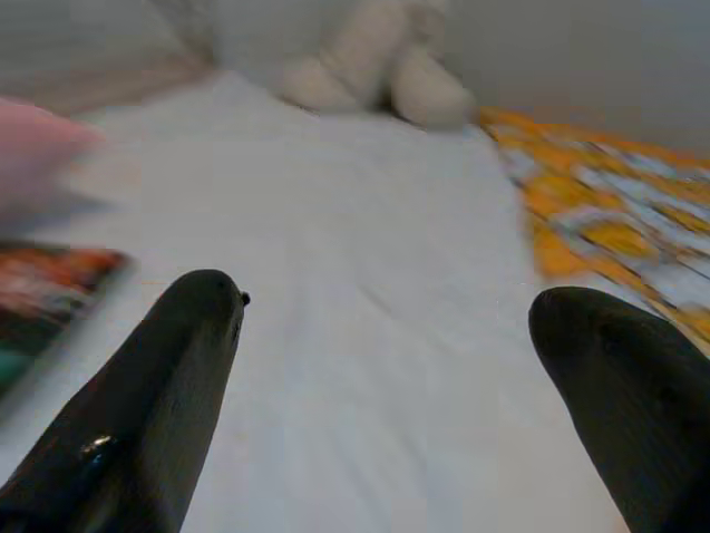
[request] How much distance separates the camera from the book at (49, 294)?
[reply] 14.7 inches
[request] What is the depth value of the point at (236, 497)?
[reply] 10.7 inches
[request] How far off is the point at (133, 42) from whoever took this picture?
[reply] 37.0 inches
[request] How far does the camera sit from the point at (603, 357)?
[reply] 3.0 inches
